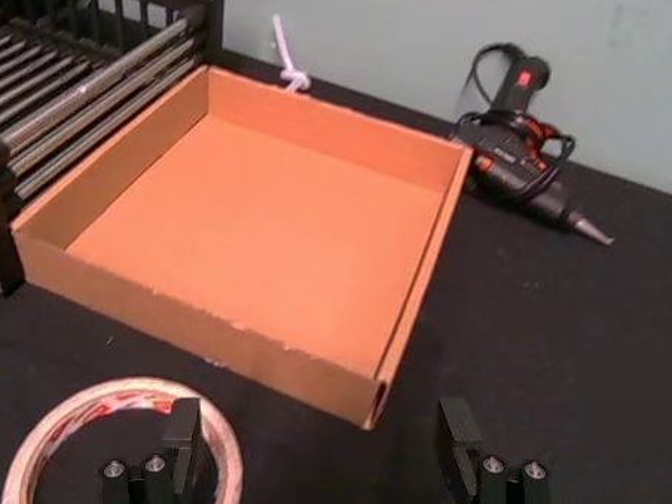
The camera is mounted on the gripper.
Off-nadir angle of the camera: 46 deg
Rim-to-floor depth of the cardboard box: 3.8 cm
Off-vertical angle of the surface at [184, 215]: 90 deg
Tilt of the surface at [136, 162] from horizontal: 89 deg
